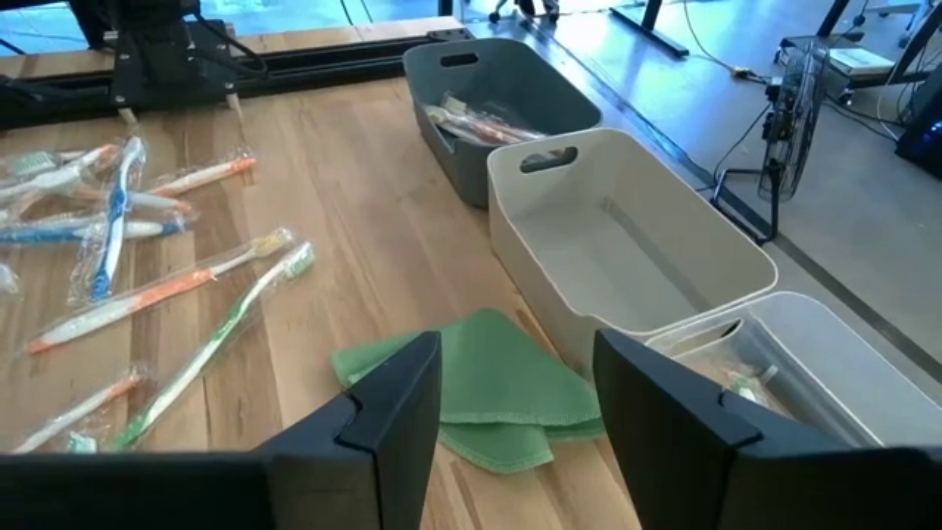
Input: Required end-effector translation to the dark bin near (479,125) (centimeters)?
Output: I'd say 1.3 cm to the left, 1.6 cm up and 43.3 cm forward.
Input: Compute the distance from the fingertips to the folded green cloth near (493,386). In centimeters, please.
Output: I'd put it at 20.7 cm.
